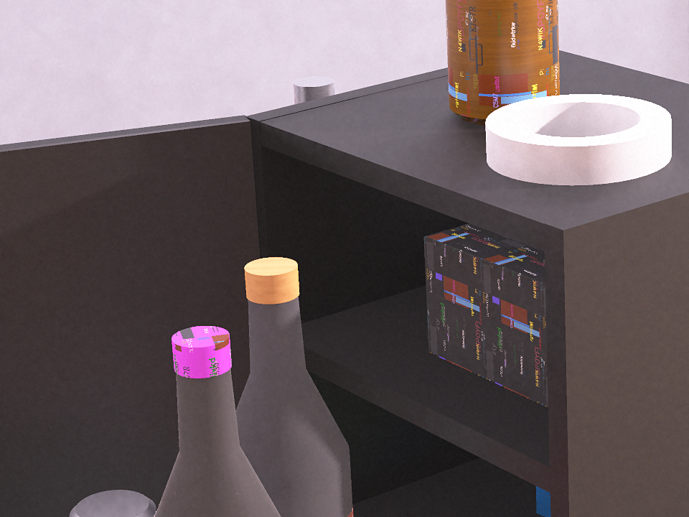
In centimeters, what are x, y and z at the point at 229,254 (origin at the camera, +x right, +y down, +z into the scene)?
(-7.8, -0.3, 146.7)

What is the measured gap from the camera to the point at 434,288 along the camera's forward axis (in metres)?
1.410

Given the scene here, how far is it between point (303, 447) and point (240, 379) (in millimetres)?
283

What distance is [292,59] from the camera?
3.869 metres

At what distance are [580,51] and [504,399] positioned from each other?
248.1cm

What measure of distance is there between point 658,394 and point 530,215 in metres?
0.140

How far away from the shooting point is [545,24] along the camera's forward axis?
1.377 meters

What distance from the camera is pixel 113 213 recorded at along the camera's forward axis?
143.7cm

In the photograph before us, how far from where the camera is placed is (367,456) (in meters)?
1.563

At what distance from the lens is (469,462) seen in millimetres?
1623

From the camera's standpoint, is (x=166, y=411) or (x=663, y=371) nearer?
(x=663, y=371)

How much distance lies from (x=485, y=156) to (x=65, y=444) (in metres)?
0.367

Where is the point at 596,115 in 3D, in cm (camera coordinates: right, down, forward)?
(15.7, -8.9, 135.1)

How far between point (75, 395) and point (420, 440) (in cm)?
27.0

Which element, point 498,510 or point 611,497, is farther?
point 498,510

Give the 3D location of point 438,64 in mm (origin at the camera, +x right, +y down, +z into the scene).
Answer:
(167, -342, 3827)

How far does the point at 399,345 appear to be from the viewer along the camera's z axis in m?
1.450

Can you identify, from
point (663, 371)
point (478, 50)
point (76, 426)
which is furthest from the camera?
point (76, 426)

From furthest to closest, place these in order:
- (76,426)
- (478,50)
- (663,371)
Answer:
(76,426) > (478,50) > (663,371)

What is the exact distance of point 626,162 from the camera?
4.171ft

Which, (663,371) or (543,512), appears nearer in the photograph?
(663,371)

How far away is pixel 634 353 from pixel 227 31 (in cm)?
268.5

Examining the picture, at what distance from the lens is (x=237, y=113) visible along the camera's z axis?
3922 mm
